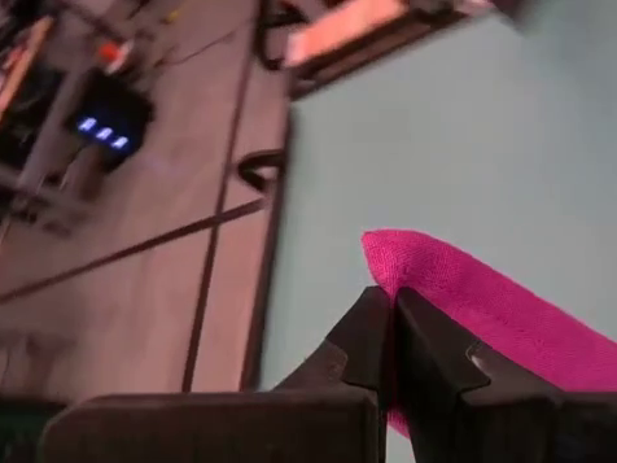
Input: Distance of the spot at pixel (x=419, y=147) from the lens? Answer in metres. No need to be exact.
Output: The spot at pixel (x=419, y=147) sits about 0.46 m away.
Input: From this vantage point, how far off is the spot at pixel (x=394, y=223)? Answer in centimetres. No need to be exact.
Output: It's roughly 45 cm from the lens.
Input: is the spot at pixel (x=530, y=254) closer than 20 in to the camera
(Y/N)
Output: Y
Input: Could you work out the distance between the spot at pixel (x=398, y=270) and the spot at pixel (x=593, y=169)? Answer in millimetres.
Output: I'd say 314 mm.
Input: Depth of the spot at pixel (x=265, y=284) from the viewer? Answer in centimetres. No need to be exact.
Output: About 54 cm.
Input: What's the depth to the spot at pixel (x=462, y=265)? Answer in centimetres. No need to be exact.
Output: Around 12 cm.
